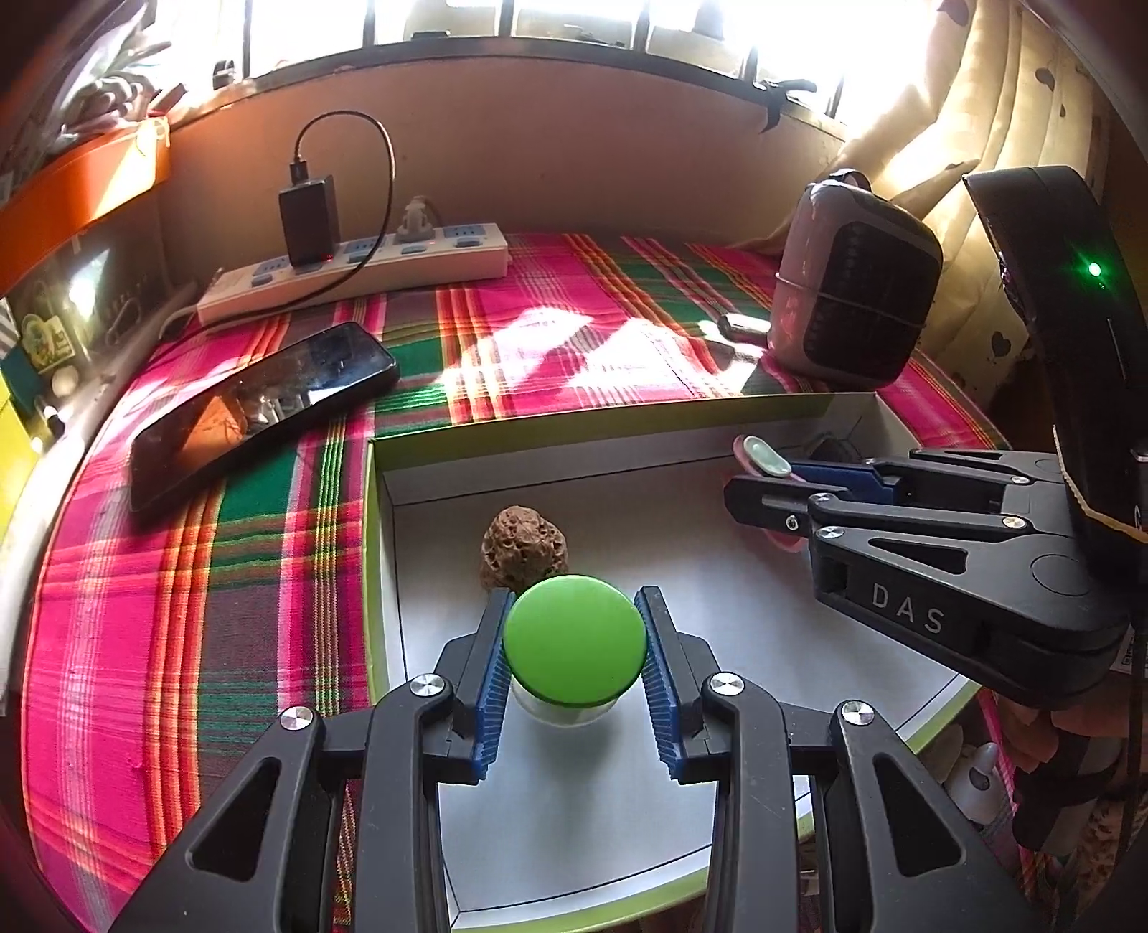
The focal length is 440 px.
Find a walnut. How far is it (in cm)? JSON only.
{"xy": [524, 549], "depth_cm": 12.4}
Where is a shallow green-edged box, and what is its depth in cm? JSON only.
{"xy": [373, 545], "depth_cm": 11.6}
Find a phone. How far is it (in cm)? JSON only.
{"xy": [265, 402], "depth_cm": 17.9}
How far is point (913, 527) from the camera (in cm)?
8.7
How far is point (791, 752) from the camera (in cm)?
6.2
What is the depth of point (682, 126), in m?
0.352
